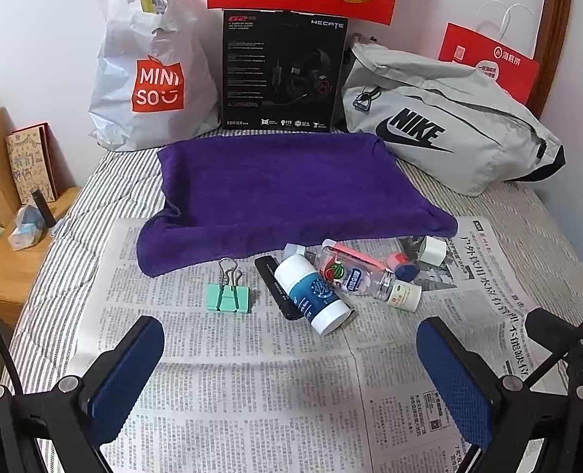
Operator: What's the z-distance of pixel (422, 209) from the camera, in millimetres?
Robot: About 357 mm from the camera.
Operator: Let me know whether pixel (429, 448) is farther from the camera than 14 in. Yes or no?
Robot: No
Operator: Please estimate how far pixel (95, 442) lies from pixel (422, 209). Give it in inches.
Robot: Approximately 15.1 in.
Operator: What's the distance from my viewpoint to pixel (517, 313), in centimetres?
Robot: I'd say 28.0 cm.
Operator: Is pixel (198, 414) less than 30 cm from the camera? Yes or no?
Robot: Yes
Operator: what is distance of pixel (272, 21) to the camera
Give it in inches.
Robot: I'd say 15.6 in.
